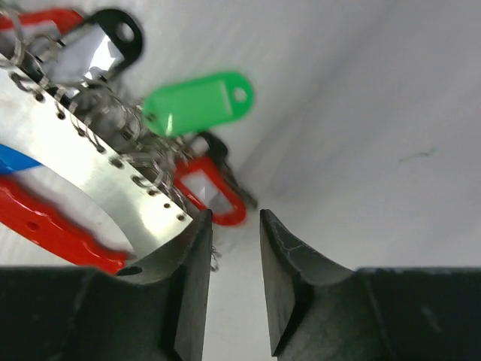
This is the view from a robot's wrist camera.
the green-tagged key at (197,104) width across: 2.2 centimeters
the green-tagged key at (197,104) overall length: 4.8 centimeters
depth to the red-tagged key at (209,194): 14.8 centimeters
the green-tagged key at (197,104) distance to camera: 12.8 centimeters
